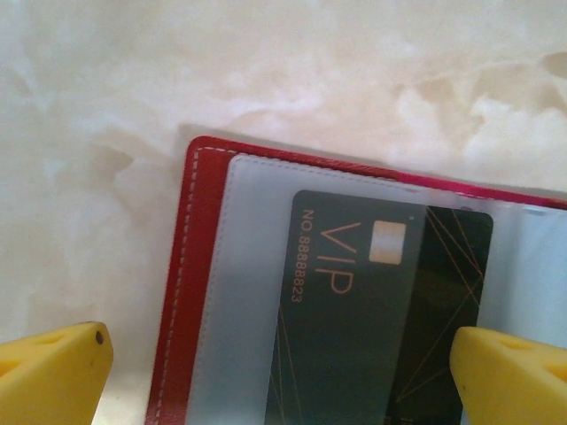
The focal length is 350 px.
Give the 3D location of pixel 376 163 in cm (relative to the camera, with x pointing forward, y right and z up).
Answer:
(10.1, 2.9, 1.5)

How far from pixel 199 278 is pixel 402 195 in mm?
60

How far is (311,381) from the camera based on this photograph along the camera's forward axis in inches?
3.72

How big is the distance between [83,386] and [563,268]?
0.129 m

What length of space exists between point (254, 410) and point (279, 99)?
0.288 feet

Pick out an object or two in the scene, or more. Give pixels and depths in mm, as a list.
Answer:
- black credit card (354, 310): 93 mm
- red card holder (182, 291): 98 mm

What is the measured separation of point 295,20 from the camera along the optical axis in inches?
3.91

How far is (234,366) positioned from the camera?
9.6 centimetres

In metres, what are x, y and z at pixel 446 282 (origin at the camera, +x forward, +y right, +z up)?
(0.093, 0.045, -0.018)

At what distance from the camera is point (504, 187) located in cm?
10.0

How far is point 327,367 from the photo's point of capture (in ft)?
0.309

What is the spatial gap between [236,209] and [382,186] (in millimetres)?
40

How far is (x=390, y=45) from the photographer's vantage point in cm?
9.9

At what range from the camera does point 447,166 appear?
10.0cm

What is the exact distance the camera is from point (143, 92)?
0.101m
